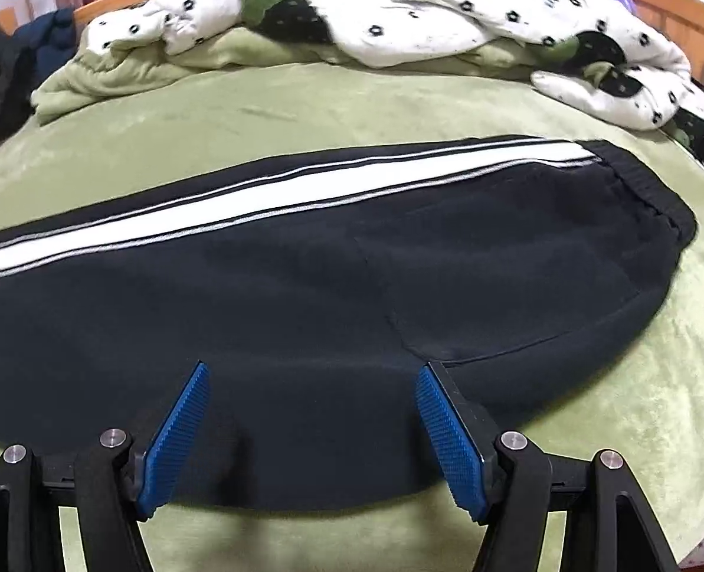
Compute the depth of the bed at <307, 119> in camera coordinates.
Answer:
roughly 0.422m
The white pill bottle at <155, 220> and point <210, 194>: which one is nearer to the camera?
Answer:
I don't see any white pill bottle in this image.
